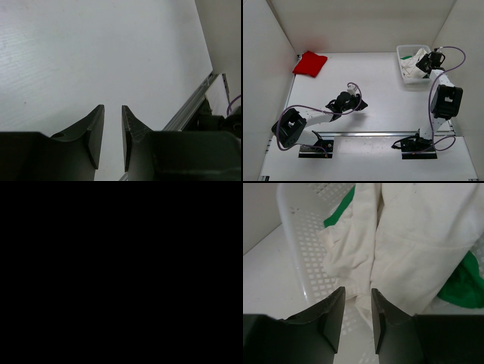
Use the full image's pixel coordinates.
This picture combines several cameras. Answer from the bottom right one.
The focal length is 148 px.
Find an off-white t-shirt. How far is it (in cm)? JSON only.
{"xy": [412, 251], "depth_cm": 18.2}
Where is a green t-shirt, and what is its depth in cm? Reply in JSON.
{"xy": [462, 284], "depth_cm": 19.2}
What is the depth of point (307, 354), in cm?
6.0
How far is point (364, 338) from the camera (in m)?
0.300
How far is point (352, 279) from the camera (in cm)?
25.5
